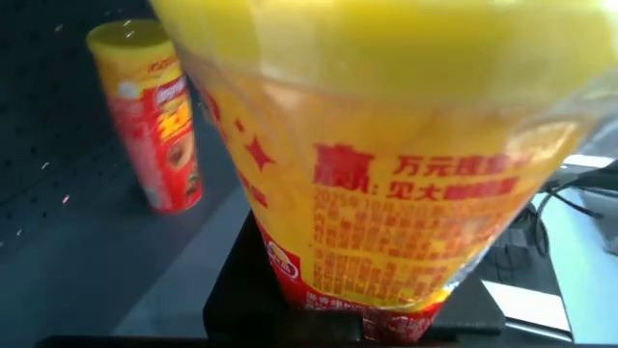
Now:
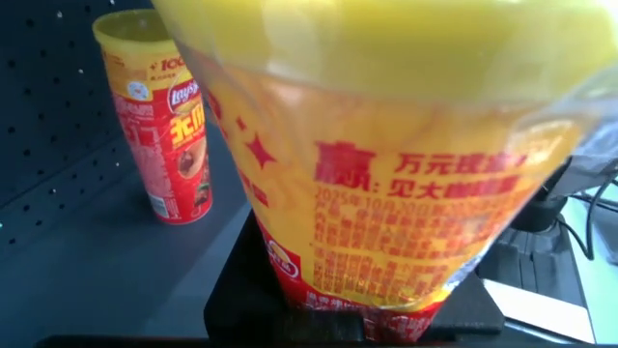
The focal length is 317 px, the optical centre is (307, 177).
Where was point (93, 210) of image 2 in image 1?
[93, 203]
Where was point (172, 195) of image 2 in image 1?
[163, 185]
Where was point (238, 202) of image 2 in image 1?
[226, 190]
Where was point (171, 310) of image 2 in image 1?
[163, 289]
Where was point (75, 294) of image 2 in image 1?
[77, 275]
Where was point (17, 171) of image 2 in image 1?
[25, 166]
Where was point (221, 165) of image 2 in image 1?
[212, 162]
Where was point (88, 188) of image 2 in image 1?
[88, 183]
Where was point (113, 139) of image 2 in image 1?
[110, 138]
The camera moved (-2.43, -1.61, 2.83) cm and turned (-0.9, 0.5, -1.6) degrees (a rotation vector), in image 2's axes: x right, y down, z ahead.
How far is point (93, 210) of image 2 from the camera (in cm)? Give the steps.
Match in image 1: (93, 203)
Lens distortion: small
Corrected for the turn = (93, 203) rotated by (0.9, -0.5, 1.6) degrees = (89, 192)
Shift in y = 192 - 210 = -18 px
Pixels from centre = 192 - 177 = 15 px
Depth = (focal length * move down - pixels from centre * move ahead) / shift = (317 * (-1.61) - 15 * 2.83) / (-18) = (-510.37 - 42.45) / (-18) = -552.82 / (-18) = 30.7 cm
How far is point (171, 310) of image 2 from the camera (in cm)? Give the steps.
Match in image 1: (163, 289)
Lens distortion: small
Corrected for the turn = (163, 289) rotated by (0.9, -0.5, 1.6) degrees = (157, 280)
Shift in y = 280 - 310 = -30 px
Pixels from centre = 280 - 177 = 103 px
Depth = (focal length * move down - pixels from centre * move ahead) / shift = (317 * (-1.61) - 103 * 2.83) / (-30) = (-510.37 - 291.49) / (-30) = -801.86 / (-30) = 26.7 cm
